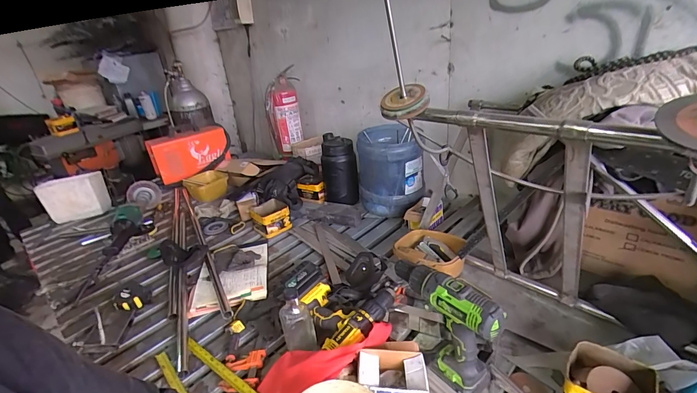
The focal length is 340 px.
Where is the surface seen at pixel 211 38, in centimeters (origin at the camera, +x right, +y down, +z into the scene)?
(-82.2, -94.6, 206.2)

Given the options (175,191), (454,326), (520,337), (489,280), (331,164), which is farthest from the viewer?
(175,191)

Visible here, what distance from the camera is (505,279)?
0.89 meters

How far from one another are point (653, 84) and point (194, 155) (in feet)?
5.86

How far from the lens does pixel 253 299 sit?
939 mm

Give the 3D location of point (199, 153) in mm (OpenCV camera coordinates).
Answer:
(-770, -220, 1775)

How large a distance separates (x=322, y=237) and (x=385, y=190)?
279 millimetres

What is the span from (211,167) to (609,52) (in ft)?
5.44

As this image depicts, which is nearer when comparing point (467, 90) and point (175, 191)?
point (467, 90)

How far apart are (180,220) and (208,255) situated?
17.06 inches

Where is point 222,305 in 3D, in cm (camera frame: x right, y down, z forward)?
(-33.4, 28.8, 91.1)

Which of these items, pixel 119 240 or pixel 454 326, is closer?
pixel 454 326

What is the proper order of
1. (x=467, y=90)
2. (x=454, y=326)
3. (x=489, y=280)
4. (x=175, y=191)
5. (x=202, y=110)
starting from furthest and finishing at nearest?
(x=202, y=110) > (x=175, y=191) > (x=467, y=90) > (x=489, y=280) > (x=454, y=326)

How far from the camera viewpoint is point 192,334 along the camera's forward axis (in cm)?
84.5

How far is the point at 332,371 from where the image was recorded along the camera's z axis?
64.8 centimetres

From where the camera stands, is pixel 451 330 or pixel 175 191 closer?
pixel 451 330

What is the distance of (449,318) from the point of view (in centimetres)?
62.1

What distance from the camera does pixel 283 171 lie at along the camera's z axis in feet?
4.67

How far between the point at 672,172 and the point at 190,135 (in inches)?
72.25

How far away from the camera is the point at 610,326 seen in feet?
2.39

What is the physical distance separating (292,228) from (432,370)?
2.347 feet

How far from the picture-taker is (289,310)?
0.75 metres

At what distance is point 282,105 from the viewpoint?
61.61 inches
